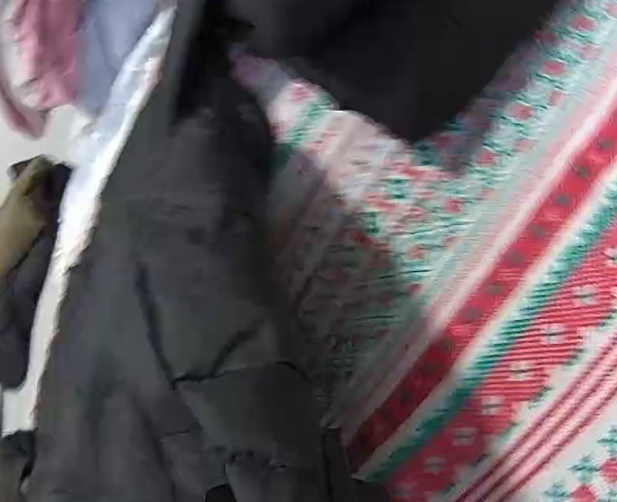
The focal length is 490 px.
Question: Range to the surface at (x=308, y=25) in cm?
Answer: 17.5

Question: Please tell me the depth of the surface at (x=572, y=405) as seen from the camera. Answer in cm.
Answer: 12.3

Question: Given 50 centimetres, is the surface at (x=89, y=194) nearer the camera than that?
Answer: nope

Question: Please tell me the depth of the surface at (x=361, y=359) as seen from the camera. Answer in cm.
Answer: 19.9

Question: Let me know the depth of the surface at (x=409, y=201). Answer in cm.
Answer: 20.1

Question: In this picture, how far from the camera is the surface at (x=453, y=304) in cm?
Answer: 17.0

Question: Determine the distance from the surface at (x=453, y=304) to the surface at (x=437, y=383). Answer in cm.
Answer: 2.9

